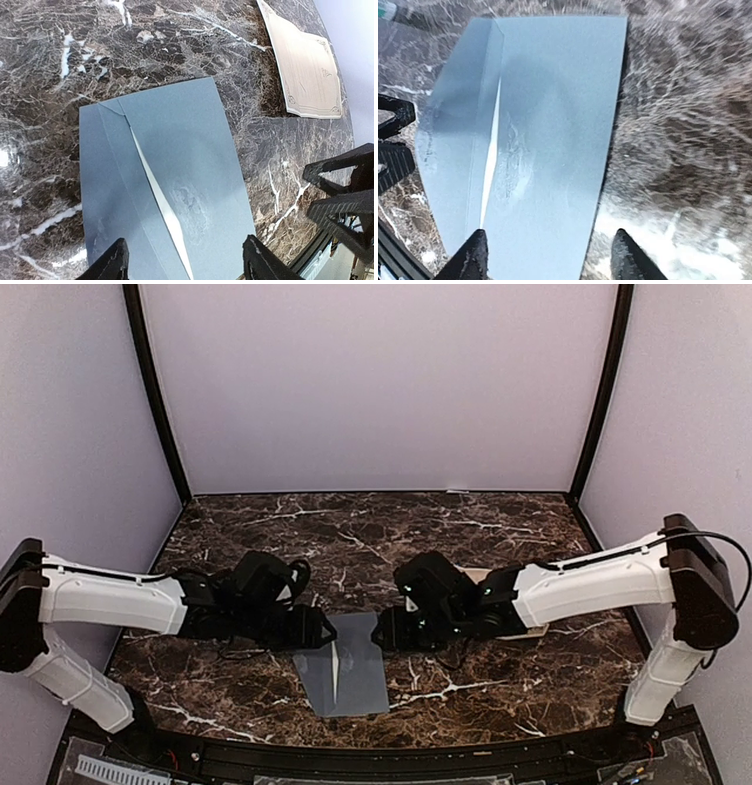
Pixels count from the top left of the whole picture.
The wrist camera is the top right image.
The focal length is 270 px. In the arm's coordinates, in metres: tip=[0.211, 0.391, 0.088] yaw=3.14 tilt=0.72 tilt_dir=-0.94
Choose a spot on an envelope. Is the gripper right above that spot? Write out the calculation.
Envelope: at (540, 152)
Where the gripper would land: (605, 200)
Gap right in the image ~ -0.044 m
Gap up in the image ~ 0.030 m
Image right, in the arm's axes = (cos(yaw), sin(yaw)) = (cos(3.14), sin(3.14)) = (-1.000, 0.002)
Image up, in the arm's axes = (-sin(yaw), cos(yaw)) = (-0.002, -1.000)
Move = gap right * image right + gap up * image up = -0.044 * (-1.000, 0.002) + 0.030 * (-0.002, -1.000) = (0.044, -0.030) m
New position = tip + move = (0.211, 0.391) + (0.044, -0.030) = (0.255, 0.361) m
Length of the move = sqrt(0.044**2 + (-0.030)**2) = 0.053 m
Lined up (within 0.02 m)? 0.053 >= 0.02, so no
